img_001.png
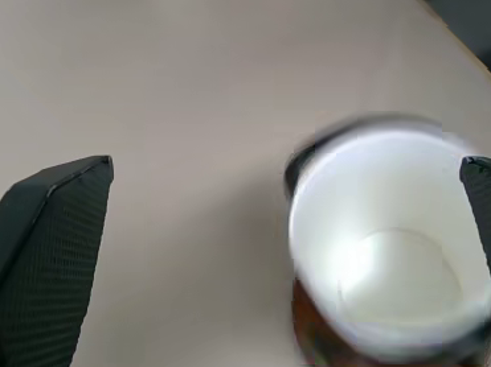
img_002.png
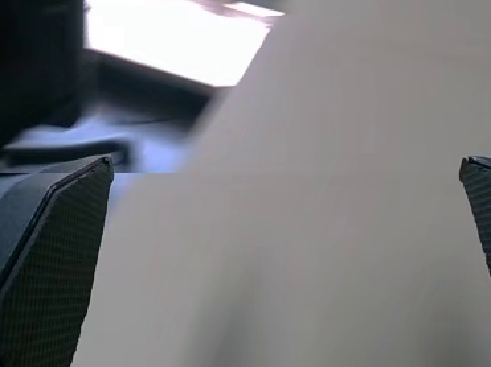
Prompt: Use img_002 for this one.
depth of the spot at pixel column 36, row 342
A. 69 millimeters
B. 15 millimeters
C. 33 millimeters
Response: A.

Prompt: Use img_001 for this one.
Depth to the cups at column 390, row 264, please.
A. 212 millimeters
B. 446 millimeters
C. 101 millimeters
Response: A.

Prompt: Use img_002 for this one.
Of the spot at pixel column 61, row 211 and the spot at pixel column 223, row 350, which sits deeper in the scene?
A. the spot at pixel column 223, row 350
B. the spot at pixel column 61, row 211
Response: A.

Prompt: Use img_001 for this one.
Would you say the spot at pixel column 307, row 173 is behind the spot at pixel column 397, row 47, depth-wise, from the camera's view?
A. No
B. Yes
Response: A.

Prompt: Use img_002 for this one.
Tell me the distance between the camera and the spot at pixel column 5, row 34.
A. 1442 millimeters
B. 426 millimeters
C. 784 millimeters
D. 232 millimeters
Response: C.

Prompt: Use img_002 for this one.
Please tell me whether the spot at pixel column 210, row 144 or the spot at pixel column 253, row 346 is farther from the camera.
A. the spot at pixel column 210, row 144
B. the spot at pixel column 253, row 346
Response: A.

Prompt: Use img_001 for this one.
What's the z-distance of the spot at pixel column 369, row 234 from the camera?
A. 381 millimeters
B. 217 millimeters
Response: B.

